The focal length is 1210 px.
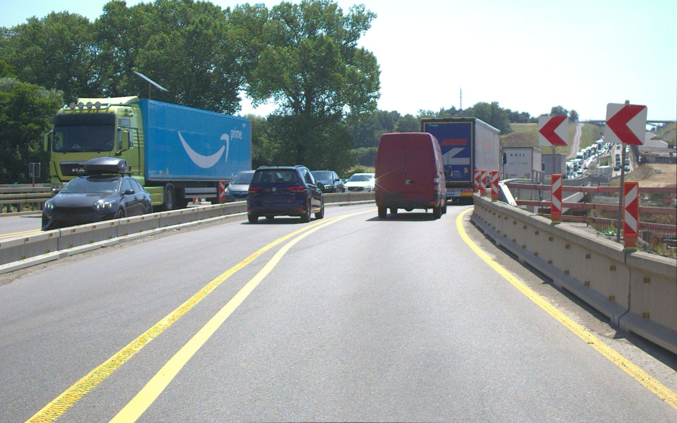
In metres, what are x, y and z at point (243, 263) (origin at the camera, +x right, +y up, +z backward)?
(-1.55, -0.94, -20.15)

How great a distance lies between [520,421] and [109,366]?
3.56 m

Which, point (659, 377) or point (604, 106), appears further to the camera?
point (604, 106)

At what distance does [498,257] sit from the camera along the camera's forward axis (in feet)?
70.2

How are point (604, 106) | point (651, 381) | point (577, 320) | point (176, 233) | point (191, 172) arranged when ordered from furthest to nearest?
point (191, 172)
point (176, 233)
point (604, 106)
point (577, 320)
point (651, 381)

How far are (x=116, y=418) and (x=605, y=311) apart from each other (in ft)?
24.2

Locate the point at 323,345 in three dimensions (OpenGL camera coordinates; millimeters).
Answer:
(-119, -1267, -11109)

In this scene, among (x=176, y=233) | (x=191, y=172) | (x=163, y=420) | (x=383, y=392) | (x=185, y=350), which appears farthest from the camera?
(x=191, y=172)

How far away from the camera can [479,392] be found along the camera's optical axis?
29.5 feet

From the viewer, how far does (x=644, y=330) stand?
11.6m

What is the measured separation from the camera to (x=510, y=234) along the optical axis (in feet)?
81.2

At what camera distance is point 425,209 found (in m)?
36.0

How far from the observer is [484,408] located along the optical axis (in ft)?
27.8

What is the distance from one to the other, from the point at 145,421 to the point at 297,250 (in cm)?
1545

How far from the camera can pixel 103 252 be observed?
73.7 feet

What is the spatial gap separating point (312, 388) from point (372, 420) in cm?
124

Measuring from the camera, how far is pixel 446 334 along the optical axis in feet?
39.6

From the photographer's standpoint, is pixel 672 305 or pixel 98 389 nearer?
pixel 98 389

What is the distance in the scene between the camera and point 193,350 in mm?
10662

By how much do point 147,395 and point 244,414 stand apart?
0.87m

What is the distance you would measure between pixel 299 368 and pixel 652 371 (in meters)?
2.93

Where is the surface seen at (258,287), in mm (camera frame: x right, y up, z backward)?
(-1058, -1075, -16367)

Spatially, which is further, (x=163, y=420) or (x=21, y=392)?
(x=21, y=392)
